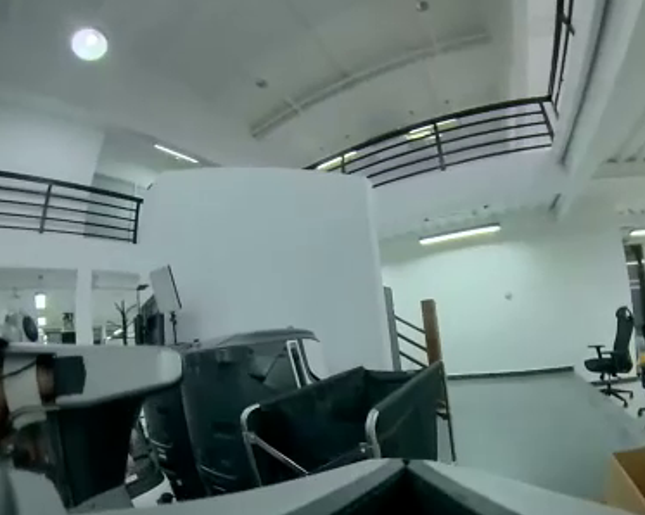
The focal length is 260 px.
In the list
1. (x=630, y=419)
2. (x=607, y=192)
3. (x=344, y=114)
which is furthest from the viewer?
(x=344, y=114)

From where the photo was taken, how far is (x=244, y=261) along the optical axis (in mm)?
2217

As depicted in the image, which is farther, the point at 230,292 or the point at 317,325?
the point at 230,292

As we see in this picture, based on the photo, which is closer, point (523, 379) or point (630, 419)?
point (630, 419)

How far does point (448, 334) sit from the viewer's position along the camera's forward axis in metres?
3.640

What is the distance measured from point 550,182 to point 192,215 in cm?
386.2

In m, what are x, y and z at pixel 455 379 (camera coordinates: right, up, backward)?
(1.945, -1.795, -3.256)

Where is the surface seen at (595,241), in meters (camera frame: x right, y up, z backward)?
(3.854, 0.546, -2.568)

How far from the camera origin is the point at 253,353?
101.9 cm

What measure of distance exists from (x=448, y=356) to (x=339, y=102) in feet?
18.429

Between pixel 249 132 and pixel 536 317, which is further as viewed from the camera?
pixel 249 132

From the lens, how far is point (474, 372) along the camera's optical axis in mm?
3253

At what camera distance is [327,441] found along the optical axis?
24.18 inches

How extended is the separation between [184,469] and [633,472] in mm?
2366

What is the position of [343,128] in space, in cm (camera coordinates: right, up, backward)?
(37.0, 312.2, -643.6)

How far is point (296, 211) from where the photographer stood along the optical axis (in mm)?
1998

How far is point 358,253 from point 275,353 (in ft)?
2.700

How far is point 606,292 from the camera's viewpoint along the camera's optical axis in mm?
2315

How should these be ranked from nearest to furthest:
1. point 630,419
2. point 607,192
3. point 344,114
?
point 630,419, point 607,192, point 344,114

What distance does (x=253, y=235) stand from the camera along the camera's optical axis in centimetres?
221.2

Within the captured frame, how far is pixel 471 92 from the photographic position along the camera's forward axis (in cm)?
495.8

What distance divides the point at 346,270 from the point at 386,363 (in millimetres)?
632

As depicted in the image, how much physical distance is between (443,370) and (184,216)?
3.013 metres
